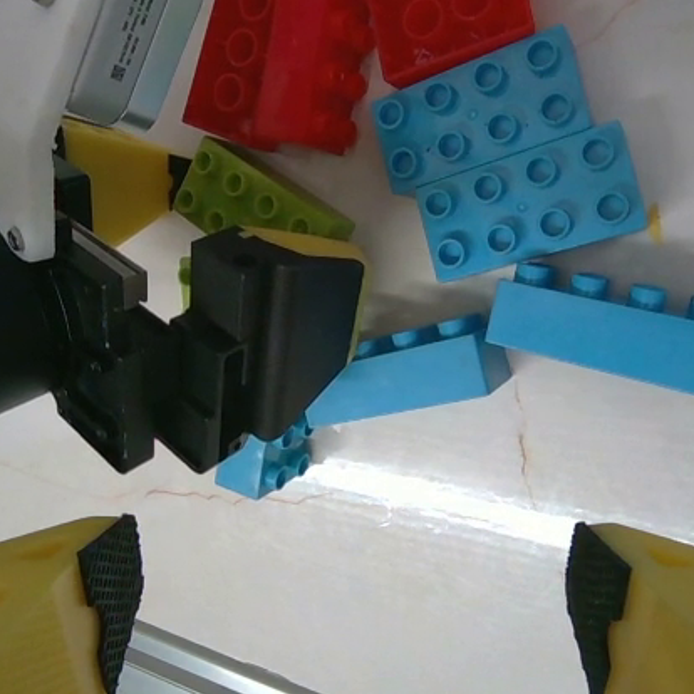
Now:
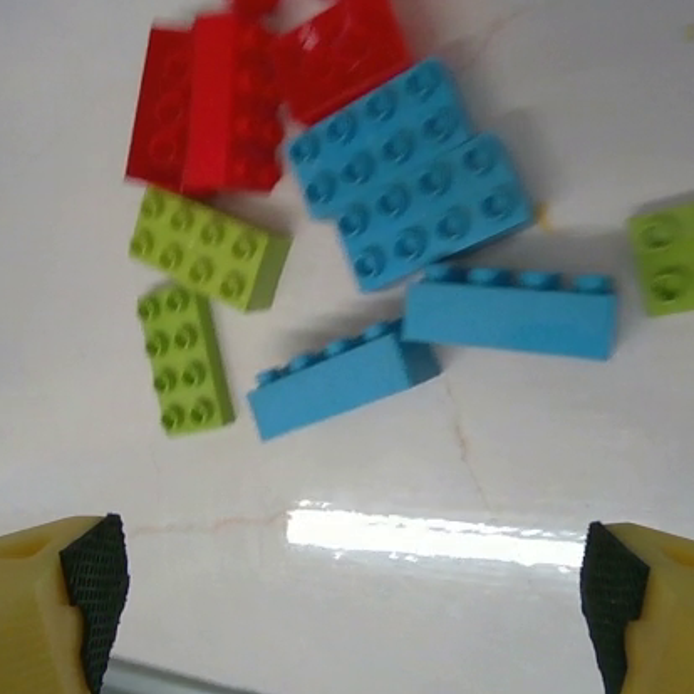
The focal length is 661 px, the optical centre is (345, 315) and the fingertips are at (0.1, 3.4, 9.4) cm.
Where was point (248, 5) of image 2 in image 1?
out of view
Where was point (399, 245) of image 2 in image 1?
[491, 236]
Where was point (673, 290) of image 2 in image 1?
out of view
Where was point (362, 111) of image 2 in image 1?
[469, 78]
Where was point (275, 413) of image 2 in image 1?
[329, 401]
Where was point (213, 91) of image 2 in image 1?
[300, 31]
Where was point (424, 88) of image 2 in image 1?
[547, 61]
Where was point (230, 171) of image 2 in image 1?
[310, 124]
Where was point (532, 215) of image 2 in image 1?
[648, 221]
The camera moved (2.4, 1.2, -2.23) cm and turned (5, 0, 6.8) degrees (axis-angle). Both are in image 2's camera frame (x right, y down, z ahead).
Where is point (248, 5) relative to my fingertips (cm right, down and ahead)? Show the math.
In image 1: out of view, so can't triangulate
Depth ≈ 25.3 cm
Right of the camera = (x - centre x) × depth / focal length = (248 - 345) × 25.3 / 661 = -3.7 cm
Down from the camera = (y - centre y) × depth / focal length = (5 - 315) × 25.3 / 661 = -11.9 cm
From the fingertips = (right, down, depth) - fingertips = (-3.7, -11.9, 25.3) - (0.1, 3.4, 9.4) = (-3.8, -15.3, 15.9) cm
Between the fingers? no
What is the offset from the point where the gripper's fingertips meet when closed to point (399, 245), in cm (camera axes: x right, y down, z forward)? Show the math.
In image 1: (491, 236)
Lens distortion: small
Without the rotation = (491, 236) rotated by (-5, 0, -6.8) degrees = (483, 277)
Shift in x = 483 - 399 = 84 px
Pixels from centre = 483 - 345 = 138 px
Depth = (focal length × move right - pixels from centre × move ahead) / shift = (661 × 2.4 - 138 × (-2.23)) / 84 = (1586.4 - (-307.74)) / 84 = 1894.14 / 84 = 22.5 cm
Right of the camera = (x - centre x) × depth / focal length = (399 - 345) × 22.5 / 661 = 1.8 cm
Down from the camera = (y - centre y) × depth / focal length = (245 - 315) × 22.5 / 661 = -2.4 cm
From the fingertips = (right, down, depth) - fingertips = (1.8, -2.4, 22.5) - (0.1, 3.4, 9.4) = (1.7, -5.8, 13.1) cm
Between the fingers? no
